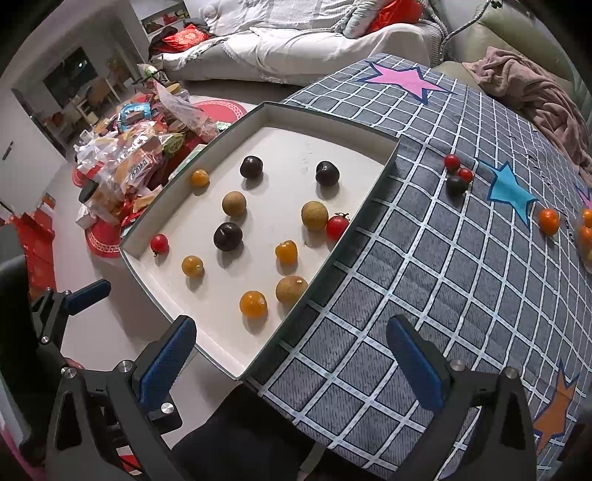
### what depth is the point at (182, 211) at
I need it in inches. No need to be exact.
10 inches

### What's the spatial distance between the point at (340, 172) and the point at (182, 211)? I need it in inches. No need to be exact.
8 inches

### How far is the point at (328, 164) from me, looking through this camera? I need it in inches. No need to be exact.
9 inches

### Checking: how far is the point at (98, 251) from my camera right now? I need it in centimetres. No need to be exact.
55 centimetres

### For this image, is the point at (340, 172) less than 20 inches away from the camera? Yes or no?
yes

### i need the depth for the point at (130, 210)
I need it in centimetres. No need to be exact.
48 centimetres

